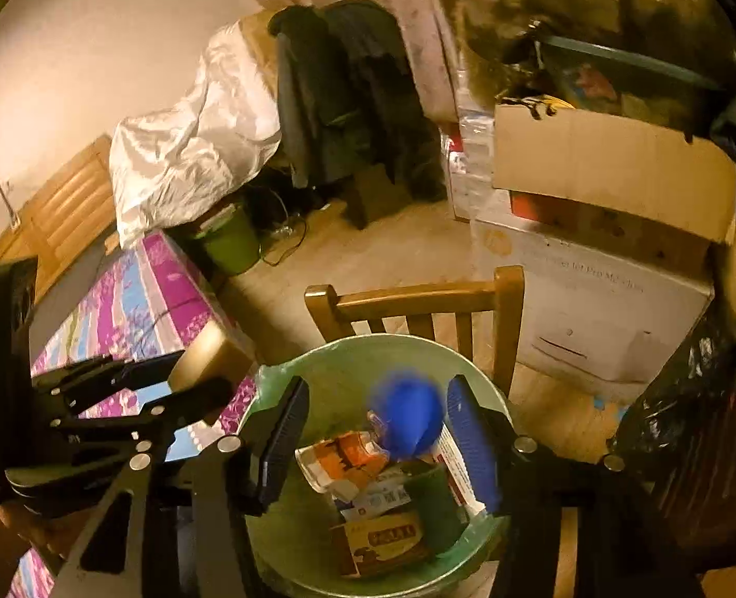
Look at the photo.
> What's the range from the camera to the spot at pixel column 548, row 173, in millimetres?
368 mm
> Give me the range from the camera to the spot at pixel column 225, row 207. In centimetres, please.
129.8 cm
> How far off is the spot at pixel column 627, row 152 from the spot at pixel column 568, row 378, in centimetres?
60.4 cm
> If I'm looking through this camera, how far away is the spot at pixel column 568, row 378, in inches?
27.2 in
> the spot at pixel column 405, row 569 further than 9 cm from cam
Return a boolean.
true
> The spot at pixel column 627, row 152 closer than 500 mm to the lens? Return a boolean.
true
